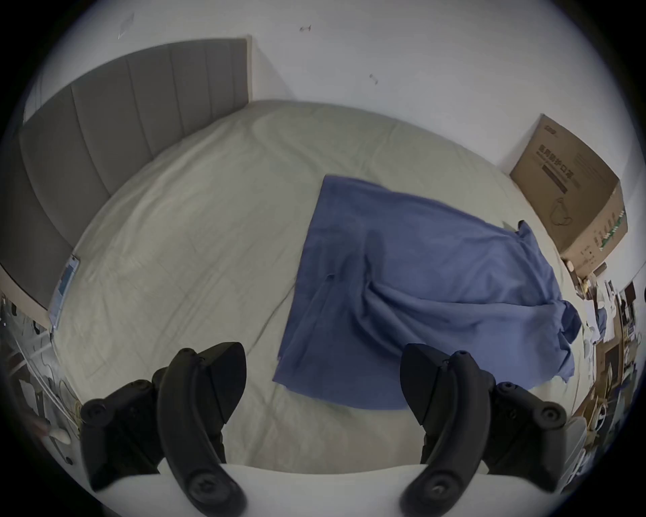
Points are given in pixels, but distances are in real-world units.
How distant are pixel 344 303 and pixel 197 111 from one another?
2.464ft

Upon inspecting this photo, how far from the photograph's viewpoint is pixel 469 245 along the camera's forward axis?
263 mm

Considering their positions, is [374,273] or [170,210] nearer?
[374,273]

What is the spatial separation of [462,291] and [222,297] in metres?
0.29

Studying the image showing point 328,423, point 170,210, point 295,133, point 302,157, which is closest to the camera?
point 328,423

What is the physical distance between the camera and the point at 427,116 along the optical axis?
66.3cm

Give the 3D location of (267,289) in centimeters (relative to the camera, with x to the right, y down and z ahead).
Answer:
(-5.7, 3.1, 18.8)

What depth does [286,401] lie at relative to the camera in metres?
0.13

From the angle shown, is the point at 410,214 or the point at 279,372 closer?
the point at 279,372

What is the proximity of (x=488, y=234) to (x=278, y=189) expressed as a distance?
409 mm

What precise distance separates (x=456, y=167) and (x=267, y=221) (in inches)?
23.23

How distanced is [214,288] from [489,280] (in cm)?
38.3

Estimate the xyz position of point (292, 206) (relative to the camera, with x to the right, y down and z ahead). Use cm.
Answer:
(-4.3, -7.4, 25.9)

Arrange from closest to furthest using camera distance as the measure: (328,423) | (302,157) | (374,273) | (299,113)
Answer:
(328,423), (374,273), (302,157), (299,113)

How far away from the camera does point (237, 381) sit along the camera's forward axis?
0.270 ft

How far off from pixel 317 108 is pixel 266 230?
0.69 meters

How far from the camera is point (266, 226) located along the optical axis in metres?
0.23

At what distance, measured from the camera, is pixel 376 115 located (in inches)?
26.27

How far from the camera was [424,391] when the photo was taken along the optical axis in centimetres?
6.7

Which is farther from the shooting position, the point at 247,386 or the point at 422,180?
the point at 422,180

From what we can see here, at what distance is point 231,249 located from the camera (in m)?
0.21

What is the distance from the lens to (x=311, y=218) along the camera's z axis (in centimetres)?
25.0

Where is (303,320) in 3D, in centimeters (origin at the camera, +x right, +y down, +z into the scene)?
(-1.9, 5.7, 17.4)
